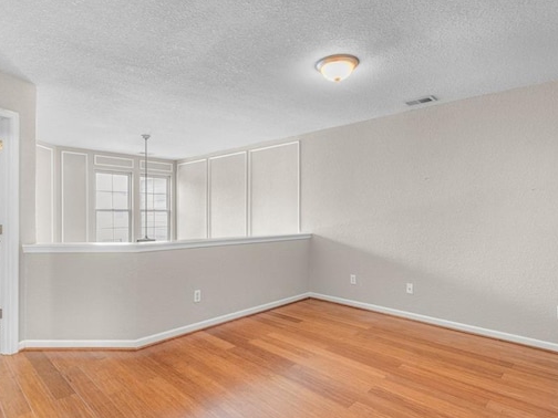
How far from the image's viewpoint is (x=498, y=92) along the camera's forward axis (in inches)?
134

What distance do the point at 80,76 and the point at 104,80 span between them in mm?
196

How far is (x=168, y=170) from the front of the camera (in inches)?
286

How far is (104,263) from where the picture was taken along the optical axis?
115 inches

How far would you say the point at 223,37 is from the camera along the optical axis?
228 cm

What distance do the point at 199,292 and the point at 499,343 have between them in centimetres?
298

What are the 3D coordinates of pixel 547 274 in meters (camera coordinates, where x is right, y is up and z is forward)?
(2.43, -0.60, 3.16)

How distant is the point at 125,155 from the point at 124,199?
2.99 ft

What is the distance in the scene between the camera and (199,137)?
5186mm

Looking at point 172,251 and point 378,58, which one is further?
point 172,251

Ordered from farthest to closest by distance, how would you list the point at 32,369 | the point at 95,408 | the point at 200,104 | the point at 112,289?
the point at 200,104, the point at 112,289, the point at 32,369, the point at 95,408

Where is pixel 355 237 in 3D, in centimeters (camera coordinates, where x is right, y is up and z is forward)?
(100, -37, 443)

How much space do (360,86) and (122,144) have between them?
425 cm

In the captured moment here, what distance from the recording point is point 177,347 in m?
2.99

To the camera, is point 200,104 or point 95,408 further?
point 200,104

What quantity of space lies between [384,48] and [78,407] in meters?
3.20

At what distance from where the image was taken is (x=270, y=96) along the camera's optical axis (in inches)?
136

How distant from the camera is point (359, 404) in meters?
2.18

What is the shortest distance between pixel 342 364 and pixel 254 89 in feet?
8.57

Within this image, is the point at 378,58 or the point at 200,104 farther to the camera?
the point at 200,104

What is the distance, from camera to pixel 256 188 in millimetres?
5663

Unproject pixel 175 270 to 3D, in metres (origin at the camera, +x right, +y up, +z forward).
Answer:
(-1.04, -0.62, 3.27)

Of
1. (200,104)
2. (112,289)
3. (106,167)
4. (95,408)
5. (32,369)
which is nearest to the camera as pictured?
(95,408)
